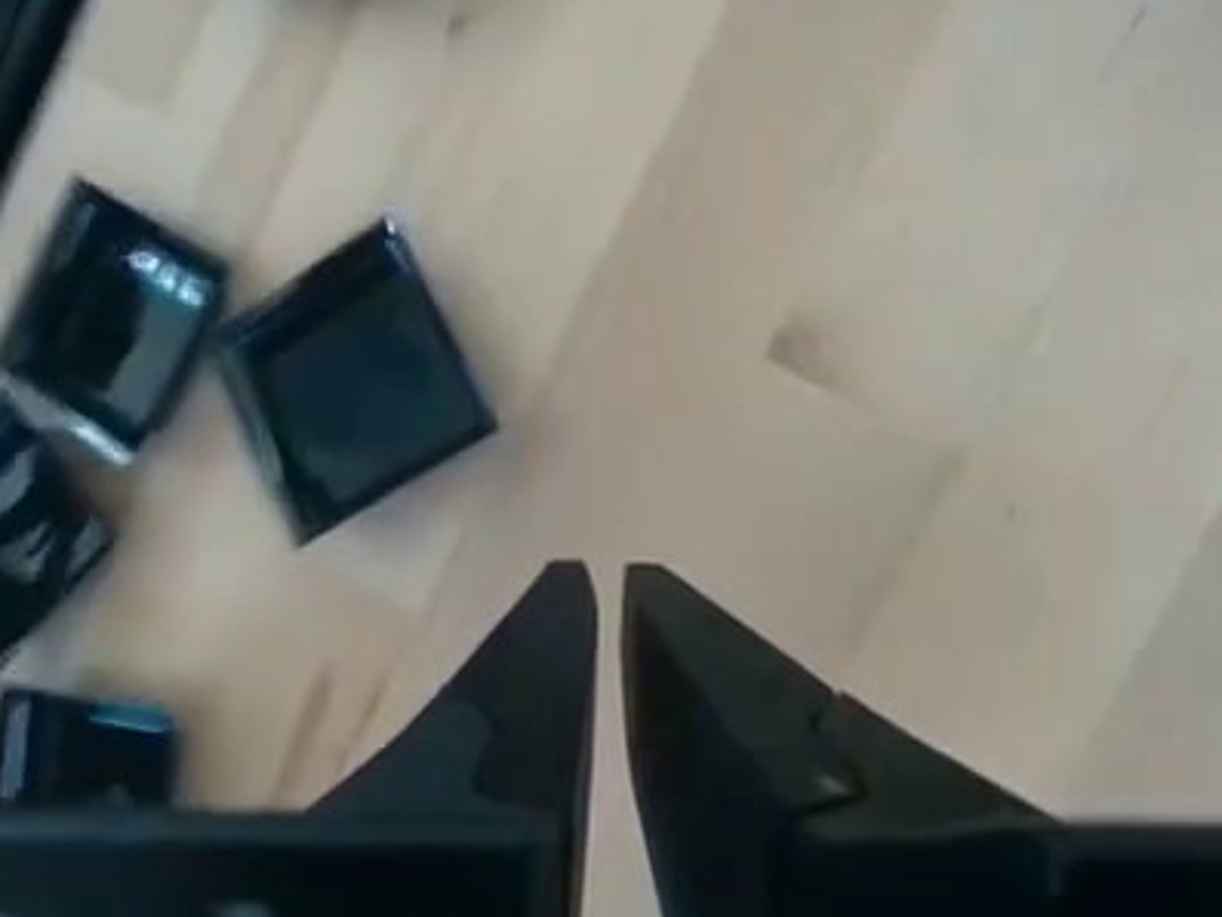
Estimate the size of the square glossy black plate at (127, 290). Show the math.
Physical size ≈ 6.9 cm
Edge pixels: (64, 425), (159, 225)
Apparent size = √((159 - 64)² + (425 - 225)²) = 221 px
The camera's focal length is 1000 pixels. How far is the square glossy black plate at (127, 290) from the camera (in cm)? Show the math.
Depth = focal length · physical size / apparent size = 1000 · 6.9 / 221 = 31.2 cm
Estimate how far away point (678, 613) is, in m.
0.091
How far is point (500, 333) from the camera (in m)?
0.278
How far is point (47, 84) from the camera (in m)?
0.340
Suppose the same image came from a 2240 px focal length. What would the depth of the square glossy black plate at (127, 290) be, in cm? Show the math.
Depth = focal length · physical size / apparent size = 2240 · 6.9 / 221 = 69.9 cm
